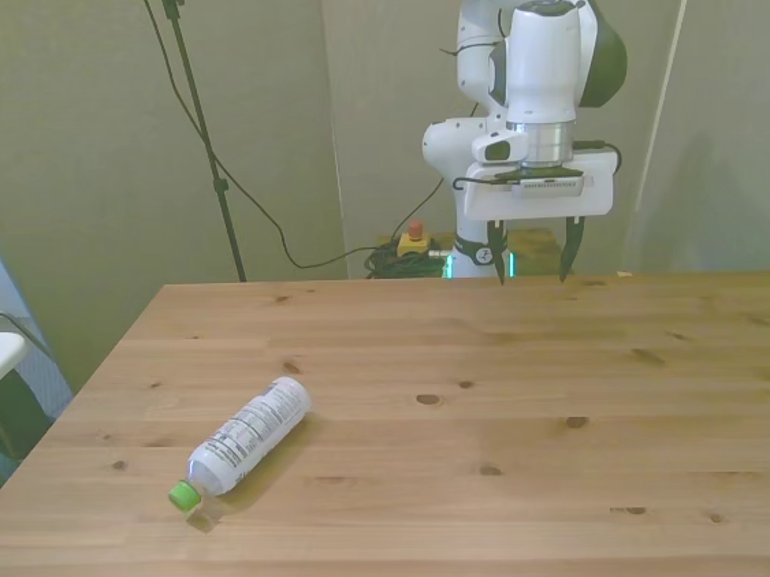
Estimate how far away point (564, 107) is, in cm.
63.4
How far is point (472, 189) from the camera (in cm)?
69.3
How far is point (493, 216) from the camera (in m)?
0.714
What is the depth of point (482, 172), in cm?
68.1
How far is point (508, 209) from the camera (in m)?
0.710
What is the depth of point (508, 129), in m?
0.673
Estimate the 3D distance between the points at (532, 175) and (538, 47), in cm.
14.7
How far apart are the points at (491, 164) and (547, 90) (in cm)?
10.4
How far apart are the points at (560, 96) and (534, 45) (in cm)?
6.4
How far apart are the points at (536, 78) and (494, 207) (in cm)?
16.2
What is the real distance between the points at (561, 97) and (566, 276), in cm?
24.4
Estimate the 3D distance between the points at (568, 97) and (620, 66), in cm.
12.1
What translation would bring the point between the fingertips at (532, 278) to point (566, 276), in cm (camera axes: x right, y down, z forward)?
4.5, -0.1, -1.4
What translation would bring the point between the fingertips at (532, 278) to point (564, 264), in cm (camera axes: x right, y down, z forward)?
3.9, -1.8, -2.1
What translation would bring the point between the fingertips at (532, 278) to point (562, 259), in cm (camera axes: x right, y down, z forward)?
3.9, -2.6, -1.5
